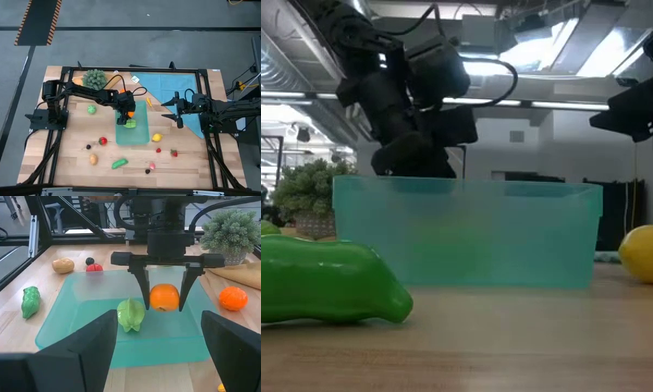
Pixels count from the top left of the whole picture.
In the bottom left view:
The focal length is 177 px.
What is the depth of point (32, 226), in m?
0.597
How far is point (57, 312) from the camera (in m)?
0.282
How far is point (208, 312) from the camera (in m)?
0.101
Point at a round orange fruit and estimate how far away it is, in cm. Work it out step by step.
Position in the image: (163, 297)
Edges: (149, 297), (179, 297)
Apparent size = 179 − 149 = 30 px
Real size ≈ 4.9 cm
Depth = focal length × real size / apparent size = 177 × 4.9 / 30 = 28.9 cm
